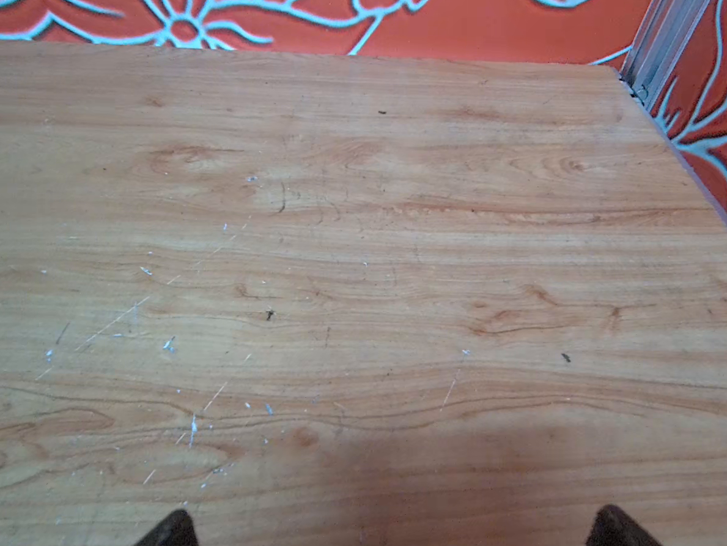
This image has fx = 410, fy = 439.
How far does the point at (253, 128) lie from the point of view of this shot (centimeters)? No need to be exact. approx. 32cm
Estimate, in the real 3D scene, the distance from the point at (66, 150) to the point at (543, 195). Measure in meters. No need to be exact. approx. 0.32m
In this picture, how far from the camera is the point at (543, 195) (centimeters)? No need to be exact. approx. 27cm
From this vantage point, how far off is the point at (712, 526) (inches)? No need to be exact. approx. 6in
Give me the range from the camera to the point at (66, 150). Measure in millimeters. approx. 299mm
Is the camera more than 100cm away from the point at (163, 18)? no
